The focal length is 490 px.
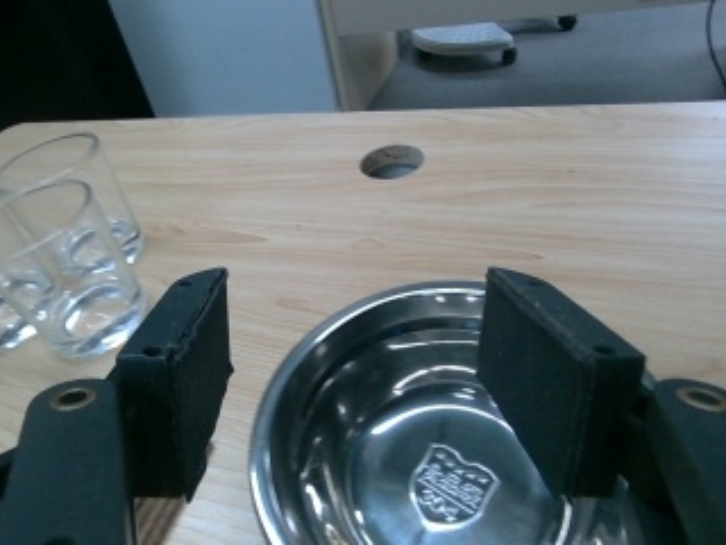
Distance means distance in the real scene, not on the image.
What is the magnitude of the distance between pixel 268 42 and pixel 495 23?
3.083 ft

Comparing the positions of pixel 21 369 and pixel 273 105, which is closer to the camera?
pixel 21 369

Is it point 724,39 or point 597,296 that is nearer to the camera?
point 597,296

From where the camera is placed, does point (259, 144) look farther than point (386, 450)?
Yes

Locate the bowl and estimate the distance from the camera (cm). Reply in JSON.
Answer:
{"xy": [425, 453], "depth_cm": 20.4}

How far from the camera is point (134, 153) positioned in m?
0.48

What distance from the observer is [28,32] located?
1.33 m

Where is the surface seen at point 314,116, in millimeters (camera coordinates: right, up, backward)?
(-47, 149, -469)

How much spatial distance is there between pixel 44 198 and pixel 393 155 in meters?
0.25

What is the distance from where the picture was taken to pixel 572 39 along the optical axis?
187.3 cm

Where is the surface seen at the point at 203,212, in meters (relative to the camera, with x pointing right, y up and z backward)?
(-0.127, 0.048, -0.380)

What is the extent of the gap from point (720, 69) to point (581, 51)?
1.363 ft

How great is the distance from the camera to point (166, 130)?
0.51 m

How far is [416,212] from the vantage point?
1.102 ft

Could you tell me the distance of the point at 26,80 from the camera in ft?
4.51

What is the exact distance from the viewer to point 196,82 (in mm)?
1642

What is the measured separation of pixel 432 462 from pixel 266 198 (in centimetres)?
24.5

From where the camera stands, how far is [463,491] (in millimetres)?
195
